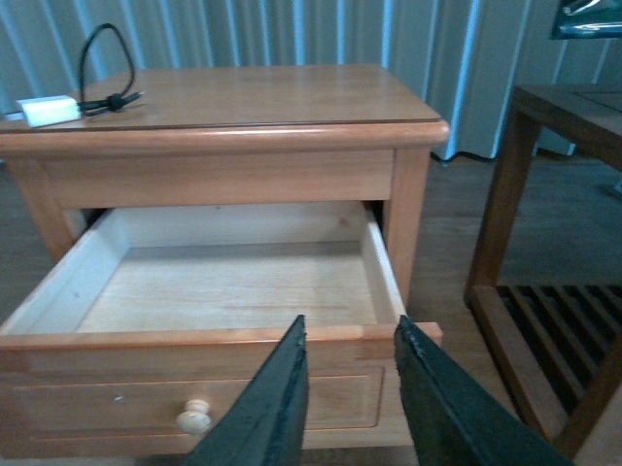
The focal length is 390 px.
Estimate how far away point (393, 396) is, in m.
0.306
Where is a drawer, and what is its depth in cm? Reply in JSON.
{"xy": [169, 303], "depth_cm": 45.9}
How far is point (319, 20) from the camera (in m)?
1.378
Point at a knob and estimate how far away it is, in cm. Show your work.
Position in the image: (192, 421)
Edges: (178, 416), (208, 416)
Size in the image = 208 - 178 = 30 px
True size ≈ 2.2 cm
Depth = focal length · true size / size in the image = 390 · 2.2 / 30 = 28.6 cm
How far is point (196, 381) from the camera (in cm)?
29.0
